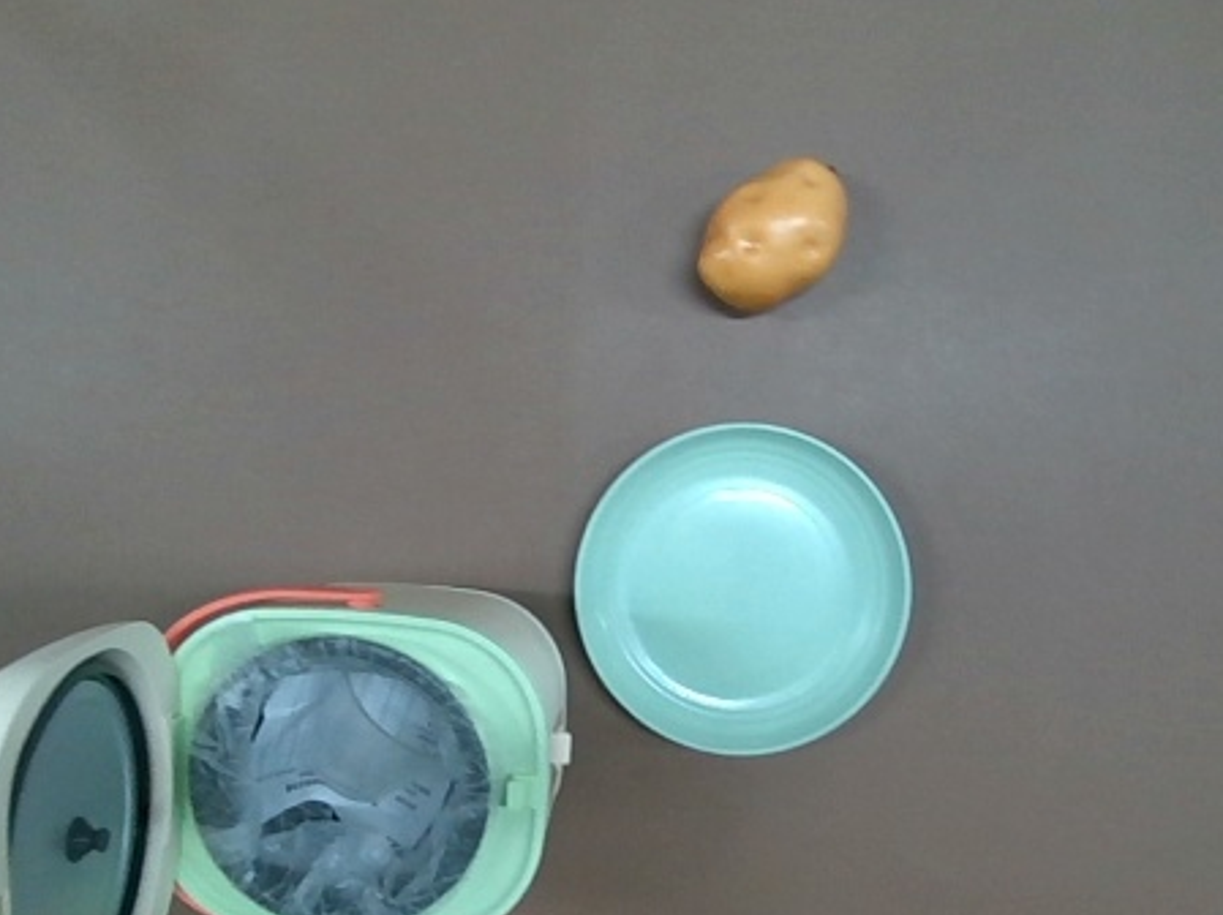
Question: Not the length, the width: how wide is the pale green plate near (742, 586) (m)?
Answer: I'd say 0.201 metres.

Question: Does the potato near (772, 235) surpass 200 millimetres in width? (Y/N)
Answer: N

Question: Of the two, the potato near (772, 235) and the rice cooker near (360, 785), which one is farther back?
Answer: The potato, it's more distant.

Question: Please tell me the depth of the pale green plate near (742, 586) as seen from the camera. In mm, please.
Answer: About 645 millimetres.

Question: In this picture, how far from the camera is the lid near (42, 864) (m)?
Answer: It's roughly 0.357 metres from the lens.

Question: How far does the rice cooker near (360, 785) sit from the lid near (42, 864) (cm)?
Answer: The distance is about 13.9 centimetres.

